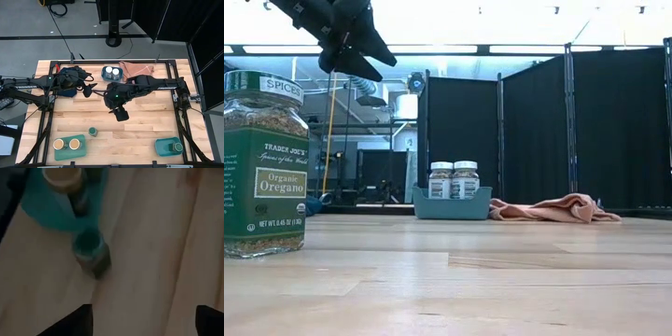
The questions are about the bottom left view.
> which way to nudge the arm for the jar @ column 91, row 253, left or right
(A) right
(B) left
(B) left
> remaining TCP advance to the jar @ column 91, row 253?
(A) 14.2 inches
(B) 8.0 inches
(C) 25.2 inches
(B) 8.0 inches
